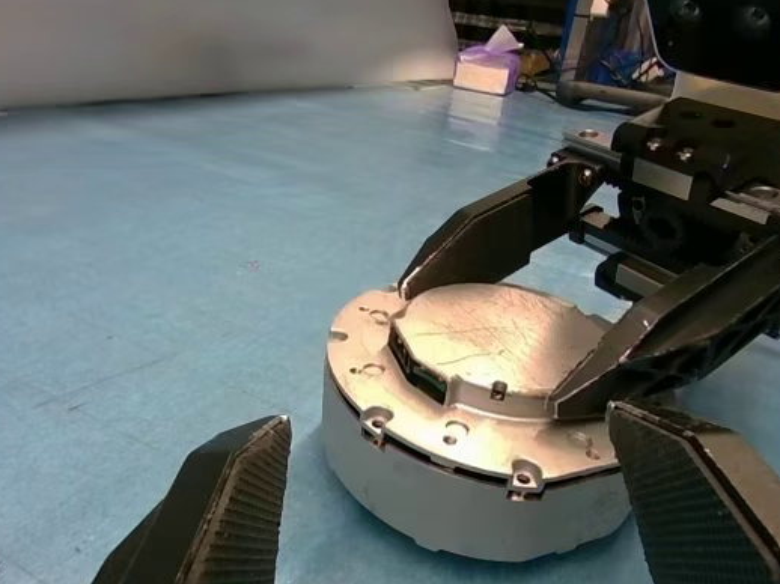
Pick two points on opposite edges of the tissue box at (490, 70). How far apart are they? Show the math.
True size ≈ 10.8 cm
Opposite edges: (456, 64), (518, 76)
Apparent size = √((518 − 456)² + (76 − 64)²) = 63 px
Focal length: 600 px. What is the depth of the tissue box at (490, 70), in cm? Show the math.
Depth = focal length × true size / apparent size = 600 × 10.8 / 63 = 102.9 cm
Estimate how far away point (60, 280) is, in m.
0.255
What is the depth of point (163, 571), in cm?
6.5
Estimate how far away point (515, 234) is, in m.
0.188
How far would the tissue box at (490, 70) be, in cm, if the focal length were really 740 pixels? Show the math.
Depth = focal length × true size / apparent size = 740 × 10.8 / 63 = 126.9 cm
